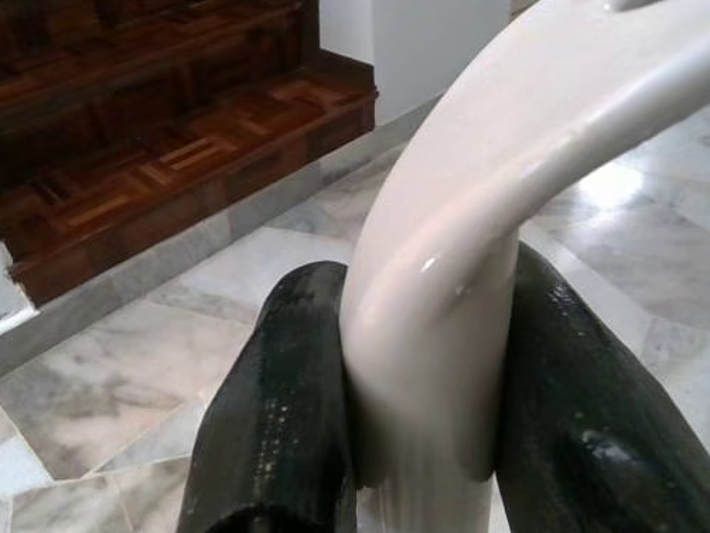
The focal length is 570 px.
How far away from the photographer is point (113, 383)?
3.151 feet

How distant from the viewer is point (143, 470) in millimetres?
834

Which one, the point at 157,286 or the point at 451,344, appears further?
the point at 157,286

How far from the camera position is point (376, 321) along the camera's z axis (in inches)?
2.34

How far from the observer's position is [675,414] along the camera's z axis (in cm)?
6.3

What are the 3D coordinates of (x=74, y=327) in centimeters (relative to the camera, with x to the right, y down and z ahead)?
(-52.3, 11.3, 104.6)

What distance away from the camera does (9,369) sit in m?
0.983

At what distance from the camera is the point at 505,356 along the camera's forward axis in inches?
2.63

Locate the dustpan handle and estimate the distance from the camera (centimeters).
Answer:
(453, 310), 5.8 centimeters

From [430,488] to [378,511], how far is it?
0.45 inches

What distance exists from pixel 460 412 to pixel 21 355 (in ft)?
3.657

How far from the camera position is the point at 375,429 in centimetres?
6.8

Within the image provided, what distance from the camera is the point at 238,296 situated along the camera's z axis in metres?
1.119

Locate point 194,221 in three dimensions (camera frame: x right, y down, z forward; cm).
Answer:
(-32.7, -9.2, 116.0)

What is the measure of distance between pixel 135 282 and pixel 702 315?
106.0cm

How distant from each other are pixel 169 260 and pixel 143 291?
0.261ft

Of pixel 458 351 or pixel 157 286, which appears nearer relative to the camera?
pixel 458 351
